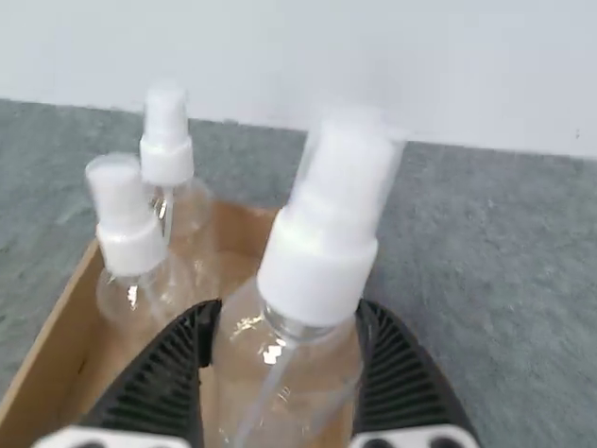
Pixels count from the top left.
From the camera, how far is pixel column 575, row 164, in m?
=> It's roughly 0.466 meters from the lens.
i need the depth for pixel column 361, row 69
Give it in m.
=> Estimated at 0.461 meters.
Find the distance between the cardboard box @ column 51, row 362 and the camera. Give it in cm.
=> I'd estimate 25.4 centimeters.
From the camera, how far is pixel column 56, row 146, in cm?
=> About 44.9 centimeters from the camera.
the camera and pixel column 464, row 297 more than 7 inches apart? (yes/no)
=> Yes.
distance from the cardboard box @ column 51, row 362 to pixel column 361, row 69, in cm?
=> The distance is about 38.8 centimeters.
